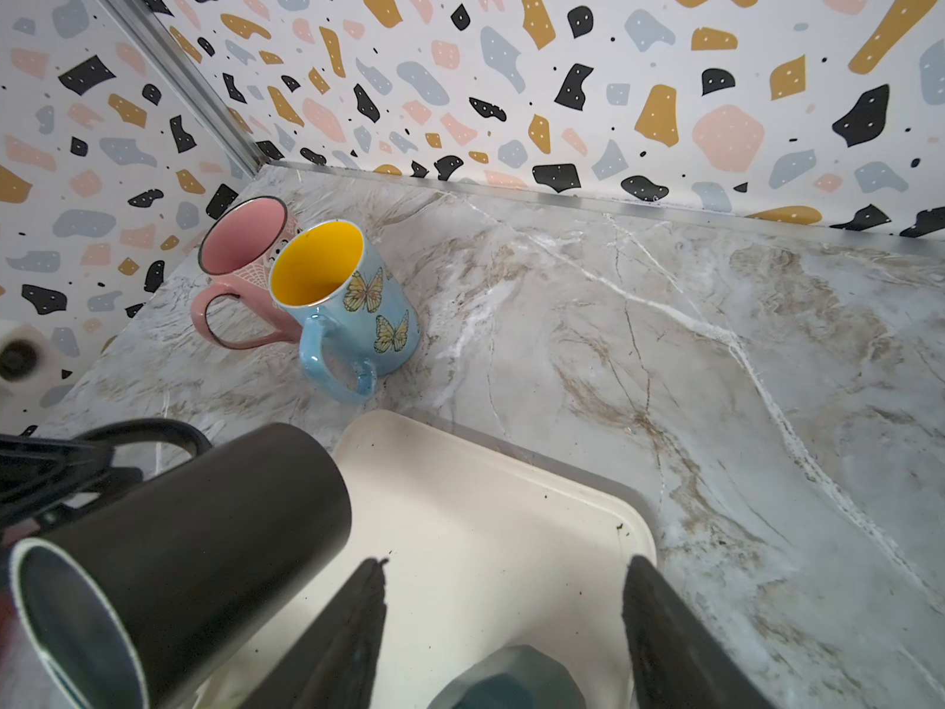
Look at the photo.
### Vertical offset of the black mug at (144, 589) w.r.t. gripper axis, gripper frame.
down 0.041 m

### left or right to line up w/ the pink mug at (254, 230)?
left

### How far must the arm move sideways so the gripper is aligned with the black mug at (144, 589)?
left 0.121 m

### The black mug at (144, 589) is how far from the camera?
0.135 m

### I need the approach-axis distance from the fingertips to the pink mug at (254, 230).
0.333 m

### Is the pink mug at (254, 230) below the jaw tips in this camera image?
no

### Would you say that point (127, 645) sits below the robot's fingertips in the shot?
yes

